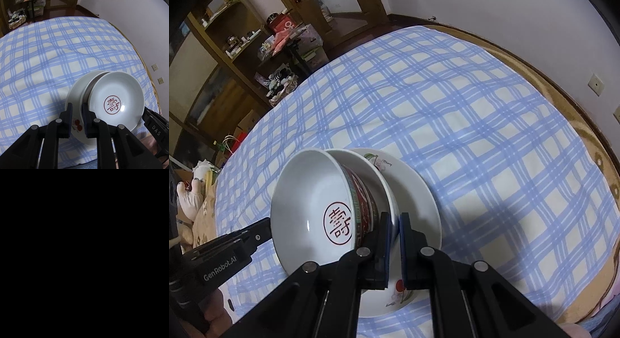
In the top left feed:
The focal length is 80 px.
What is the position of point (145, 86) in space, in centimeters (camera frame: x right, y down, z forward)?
(28.3, 0.7, 28.9)

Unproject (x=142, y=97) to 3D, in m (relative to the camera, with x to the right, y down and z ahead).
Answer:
(0.125, 0.026, 0.136)

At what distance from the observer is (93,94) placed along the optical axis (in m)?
0.14

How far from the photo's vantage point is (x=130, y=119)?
14.0 cm

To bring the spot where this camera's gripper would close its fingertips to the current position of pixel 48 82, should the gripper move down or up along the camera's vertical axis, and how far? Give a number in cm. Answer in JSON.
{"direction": "up", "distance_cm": 4.0}

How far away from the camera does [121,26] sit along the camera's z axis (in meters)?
0.89

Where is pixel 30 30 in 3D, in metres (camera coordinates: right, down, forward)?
(-0.215, -0.225, 0.217)

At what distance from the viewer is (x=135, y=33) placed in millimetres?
775

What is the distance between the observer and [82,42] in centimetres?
25.3

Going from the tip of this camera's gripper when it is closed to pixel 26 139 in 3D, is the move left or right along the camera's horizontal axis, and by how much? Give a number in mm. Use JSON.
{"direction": "left", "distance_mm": 37}

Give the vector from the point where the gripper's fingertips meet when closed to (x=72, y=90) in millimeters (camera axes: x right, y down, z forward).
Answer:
(-11, -24, 31)

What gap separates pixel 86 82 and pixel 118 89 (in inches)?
2.75

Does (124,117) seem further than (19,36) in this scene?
No

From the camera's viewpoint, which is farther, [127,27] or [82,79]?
[127,27]

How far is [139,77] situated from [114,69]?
0.496 feet

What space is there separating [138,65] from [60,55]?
1.121 ft

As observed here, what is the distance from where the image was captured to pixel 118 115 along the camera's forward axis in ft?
0.51

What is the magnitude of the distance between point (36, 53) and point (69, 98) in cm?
16.2

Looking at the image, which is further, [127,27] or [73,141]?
[127,27]

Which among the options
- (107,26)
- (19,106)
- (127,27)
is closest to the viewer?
(19,106)

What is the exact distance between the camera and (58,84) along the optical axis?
188mm

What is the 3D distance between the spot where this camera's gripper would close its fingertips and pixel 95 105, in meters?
0.04

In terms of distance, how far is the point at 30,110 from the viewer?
0.503 feet

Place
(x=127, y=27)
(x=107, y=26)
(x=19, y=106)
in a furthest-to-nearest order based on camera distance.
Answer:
(x=127, y=27) → (x=107, y=26) → (x=19, y=106)

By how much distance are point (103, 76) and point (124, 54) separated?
0.828 ft

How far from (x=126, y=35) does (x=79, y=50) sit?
113.7 centimetres

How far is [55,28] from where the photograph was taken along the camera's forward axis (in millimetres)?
252
